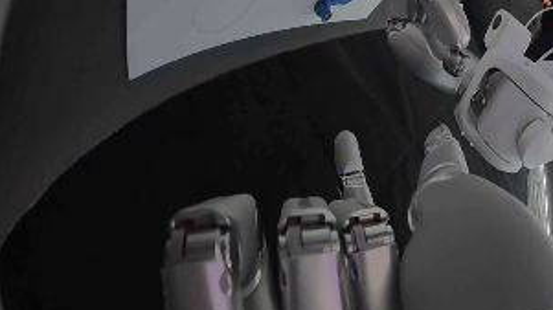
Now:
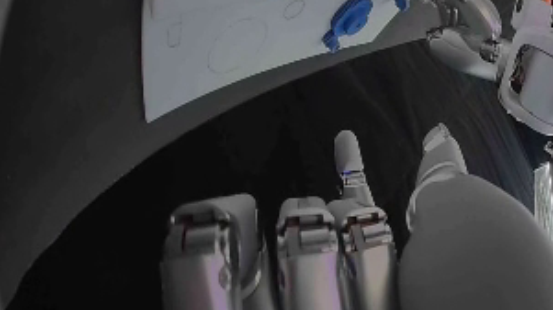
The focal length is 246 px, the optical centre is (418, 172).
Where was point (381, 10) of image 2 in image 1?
out of view
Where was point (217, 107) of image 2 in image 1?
[203, 72]
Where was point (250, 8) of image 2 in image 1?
out of view
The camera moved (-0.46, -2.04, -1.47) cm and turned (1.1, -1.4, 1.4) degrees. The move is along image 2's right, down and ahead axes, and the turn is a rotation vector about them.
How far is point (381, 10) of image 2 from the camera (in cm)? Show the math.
In image 1: out of view, so can't triangulate
Depth ≈ 36.3 cm
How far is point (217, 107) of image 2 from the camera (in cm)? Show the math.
In image 1: (203, 72)
Lens distortion: too large to triangulate
Depth ≈ 23.5 cm
